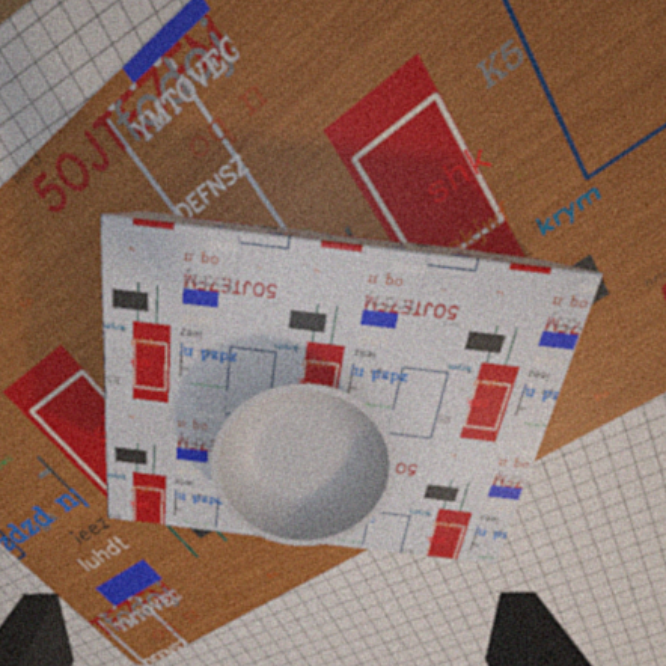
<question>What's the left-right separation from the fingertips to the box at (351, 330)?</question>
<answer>right by 0.031 meters</answer>
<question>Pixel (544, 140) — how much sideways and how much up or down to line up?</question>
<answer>right by 0.124 meters, then up by 0.123 meters</answer>
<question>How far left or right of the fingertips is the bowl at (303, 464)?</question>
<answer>right by 0.013 meters</answer>
